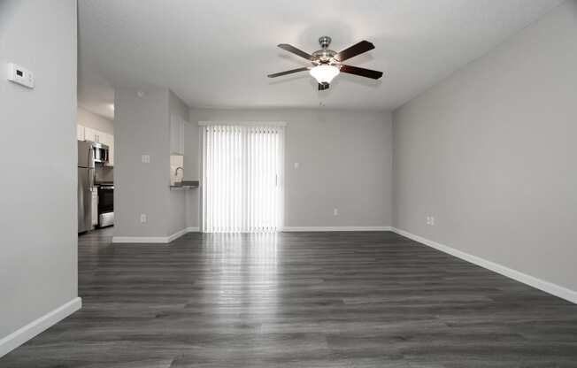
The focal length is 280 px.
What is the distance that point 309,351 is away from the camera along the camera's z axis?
163cm

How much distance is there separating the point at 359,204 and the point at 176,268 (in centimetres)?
406

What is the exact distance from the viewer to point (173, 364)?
4.94ft

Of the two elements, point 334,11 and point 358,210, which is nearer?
point 334,11

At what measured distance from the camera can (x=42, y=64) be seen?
1836mm

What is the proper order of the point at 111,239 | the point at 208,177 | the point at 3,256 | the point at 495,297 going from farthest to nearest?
the point at 208,177
the point at 111,239
the point at 495,297
the point at 3,256

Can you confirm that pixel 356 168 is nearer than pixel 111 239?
No

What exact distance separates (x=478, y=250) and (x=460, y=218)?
1.66 feet

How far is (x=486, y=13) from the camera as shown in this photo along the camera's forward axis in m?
2.60

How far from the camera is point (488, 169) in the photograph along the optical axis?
10.9 feet

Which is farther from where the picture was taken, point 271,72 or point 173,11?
point 271,72

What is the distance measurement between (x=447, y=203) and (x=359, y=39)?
2675mm

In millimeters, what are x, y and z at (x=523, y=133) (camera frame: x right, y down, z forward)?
(2408, -521, 2840)

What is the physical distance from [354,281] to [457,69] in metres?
3.26

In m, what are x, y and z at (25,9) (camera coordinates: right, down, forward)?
(-1.64, -1.09, 1.73)

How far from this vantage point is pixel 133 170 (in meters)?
4.68

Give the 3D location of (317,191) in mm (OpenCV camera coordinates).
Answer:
(623, 163, 6000)

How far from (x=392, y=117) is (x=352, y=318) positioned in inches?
200

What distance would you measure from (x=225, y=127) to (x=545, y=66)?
16.3 feet

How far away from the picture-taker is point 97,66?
379 cm

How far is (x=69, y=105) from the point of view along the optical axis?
6.79 ft

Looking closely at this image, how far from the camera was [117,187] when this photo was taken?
4641mm

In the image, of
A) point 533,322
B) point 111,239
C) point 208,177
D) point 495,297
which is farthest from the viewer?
point 208,177
